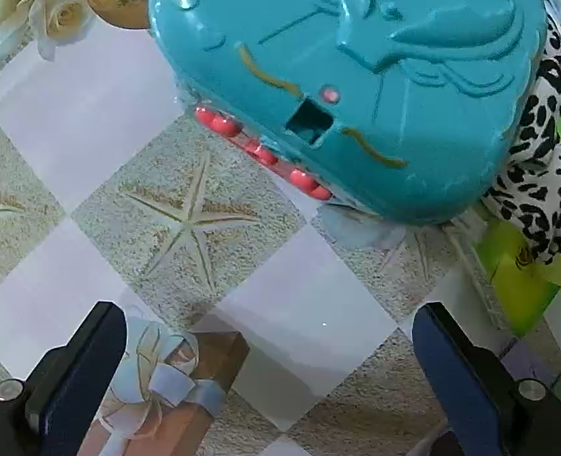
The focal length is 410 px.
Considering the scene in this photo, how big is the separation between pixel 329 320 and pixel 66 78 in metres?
0.14

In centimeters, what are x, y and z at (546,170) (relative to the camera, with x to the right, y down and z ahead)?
(7.4, -1.5, 9.3)

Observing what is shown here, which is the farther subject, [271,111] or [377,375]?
[377,375]

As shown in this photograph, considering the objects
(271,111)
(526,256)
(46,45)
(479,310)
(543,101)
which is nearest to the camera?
(271,111)

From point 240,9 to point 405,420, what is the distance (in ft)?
0.60

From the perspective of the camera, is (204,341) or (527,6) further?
(204,341)

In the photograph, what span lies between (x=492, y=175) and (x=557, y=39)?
0.228 feet

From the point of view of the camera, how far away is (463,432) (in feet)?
0.26

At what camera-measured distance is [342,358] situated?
0.538ft

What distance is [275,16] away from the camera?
0.06 metres

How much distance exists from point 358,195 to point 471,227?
0.10 metres

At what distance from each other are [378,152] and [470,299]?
0.14 meters

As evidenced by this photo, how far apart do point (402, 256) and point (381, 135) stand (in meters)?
0.11

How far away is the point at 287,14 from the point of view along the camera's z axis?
2.48 inches

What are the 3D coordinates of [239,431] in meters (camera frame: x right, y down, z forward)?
(-0.017, 0.087, 0.156)

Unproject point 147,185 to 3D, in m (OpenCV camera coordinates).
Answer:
(-0.049, -0.015, 0.143)

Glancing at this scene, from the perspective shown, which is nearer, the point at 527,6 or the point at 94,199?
the point at 527,6

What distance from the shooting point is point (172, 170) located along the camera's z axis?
0.473 ft

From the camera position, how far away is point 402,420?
0.567 feet

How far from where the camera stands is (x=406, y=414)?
17.3 centimetres

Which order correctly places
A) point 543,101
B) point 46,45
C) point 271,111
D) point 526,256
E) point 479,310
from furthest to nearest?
point 479,310 > point 526,256 > point 46,45 > point 543,101 > point 271,111

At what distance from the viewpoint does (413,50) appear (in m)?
0.07

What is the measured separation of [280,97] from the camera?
0.07m
